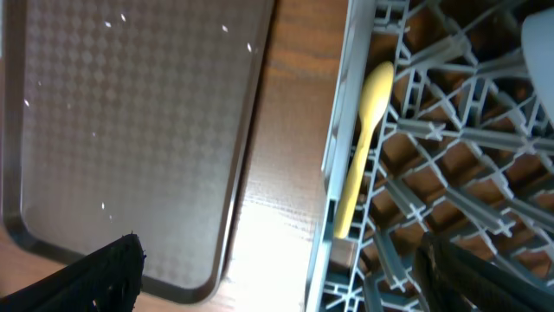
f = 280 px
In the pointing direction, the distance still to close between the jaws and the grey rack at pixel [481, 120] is 16 cm.
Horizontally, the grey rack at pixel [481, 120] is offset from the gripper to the right.
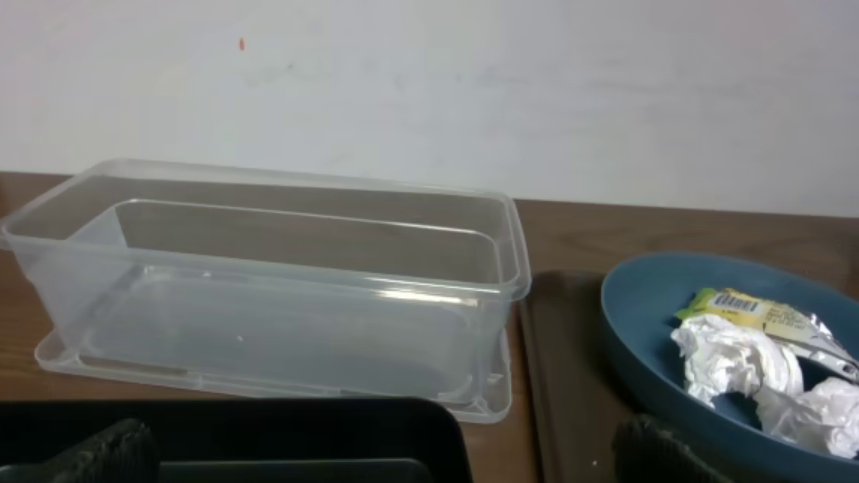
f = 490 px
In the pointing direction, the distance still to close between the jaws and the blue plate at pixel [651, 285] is 27 cm.
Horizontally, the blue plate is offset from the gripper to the right.
